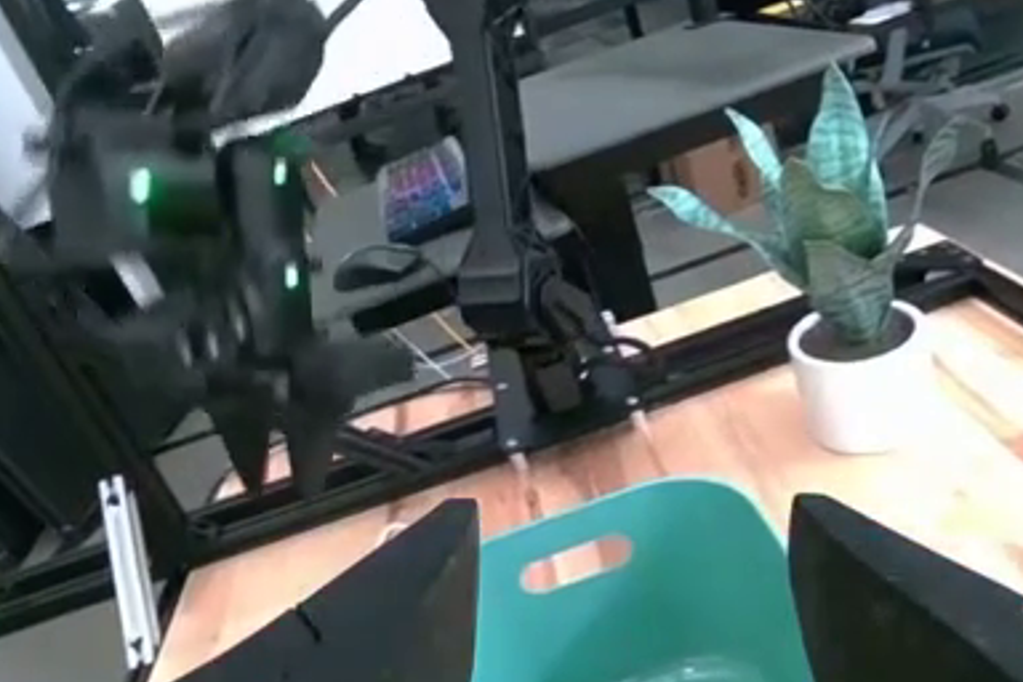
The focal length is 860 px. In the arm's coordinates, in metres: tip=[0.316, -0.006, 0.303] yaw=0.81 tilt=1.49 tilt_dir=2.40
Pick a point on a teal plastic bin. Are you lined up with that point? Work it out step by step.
Teal plastic bin: at (643, 651)
Going straight down, the gripper lands: below the image
Gap right in the image ≈ -0.048 m
Gap up in the image ≈ 0.280 m
Image right, in the arm's axes = (cos(yaw), sin(yaw)) = (cos(0.81), sin(0.81)) = (0.689, 0.724)
Image up, in the arm's axes = (-sin(yaw), cos(yaw)) = (-0.724, 0.689)
Move = gap right · image right + gap up · image up = -0.048 · (0.689, 0.724) + 0.280 · (-0.724, 0.689) = (-0.236, 0.158) m
Target = tip + move = (0.316, -0.006) + (-0.236, 0.158) = (0.080, 0.152) m
Distance to move = √((-0.236)² + 0.158²) = 0.284 m
Lined up (within 0.02 m)? 0.284 ≥ 0.02, so no
